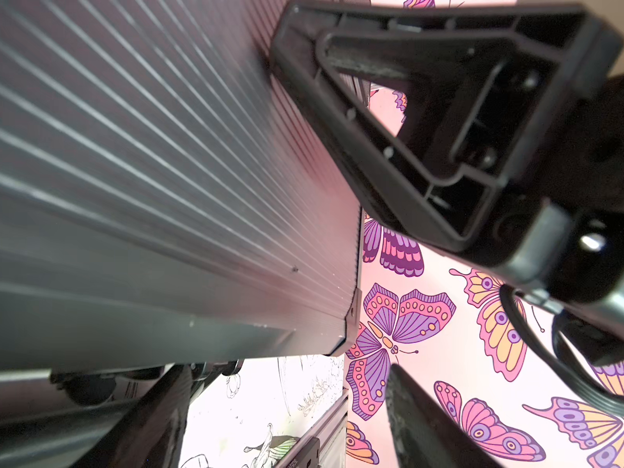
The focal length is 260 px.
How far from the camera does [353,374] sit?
594 mm

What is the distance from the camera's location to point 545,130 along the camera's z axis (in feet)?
0.23

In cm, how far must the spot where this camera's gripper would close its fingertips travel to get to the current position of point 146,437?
4.6

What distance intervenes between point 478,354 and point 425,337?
8.9 centimetres

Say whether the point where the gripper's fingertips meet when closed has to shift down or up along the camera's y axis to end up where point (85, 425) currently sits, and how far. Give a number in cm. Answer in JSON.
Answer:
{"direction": "down", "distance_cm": 2.5}

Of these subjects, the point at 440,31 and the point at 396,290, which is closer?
the point at 440,31

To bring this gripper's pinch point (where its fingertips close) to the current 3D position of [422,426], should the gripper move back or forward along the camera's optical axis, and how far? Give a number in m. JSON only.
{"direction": "back", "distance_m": 0.022}

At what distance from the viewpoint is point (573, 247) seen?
72 millimetres

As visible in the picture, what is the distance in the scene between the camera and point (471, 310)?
1.764ft

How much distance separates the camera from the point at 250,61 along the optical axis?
3.12 inches

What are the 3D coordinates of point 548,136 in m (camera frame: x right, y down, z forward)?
(0.058, -0.023, 0.070)

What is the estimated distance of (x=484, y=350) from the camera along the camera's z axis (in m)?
0.52

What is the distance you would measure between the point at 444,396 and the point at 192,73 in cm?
63.3

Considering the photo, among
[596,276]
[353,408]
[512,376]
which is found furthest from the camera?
[353,408]

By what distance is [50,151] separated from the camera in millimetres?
35

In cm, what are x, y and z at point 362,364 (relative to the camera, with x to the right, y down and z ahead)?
(10.6, 26.7, 59.3)

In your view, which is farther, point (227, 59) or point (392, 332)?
point (392, 332)

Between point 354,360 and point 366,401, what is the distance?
0.247ft

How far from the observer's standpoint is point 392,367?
9.6 centimetres

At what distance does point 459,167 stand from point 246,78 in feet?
0.21

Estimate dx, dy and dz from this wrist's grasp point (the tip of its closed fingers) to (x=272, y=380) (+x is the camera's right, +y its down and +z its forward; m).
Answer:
(-0.036, 0.102, 0.192)

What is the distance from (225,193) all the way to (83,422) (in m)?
0.11

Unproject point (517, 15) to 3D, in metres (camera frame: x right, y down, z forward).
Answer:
(0.051, -0.051, 0.069)

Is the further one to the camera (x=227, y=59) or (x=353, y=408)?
(x=353, y=408)

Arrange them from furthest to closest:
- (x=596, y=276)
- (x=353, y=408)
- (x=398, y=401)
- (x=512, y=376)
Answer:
(x=353, y=408) > (x=512, y=376) > (x=398, y=401) > (x=596, y=276)

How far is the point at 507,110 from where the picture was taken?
0.07 m

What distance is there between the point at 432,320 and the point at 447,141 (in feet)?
1.83
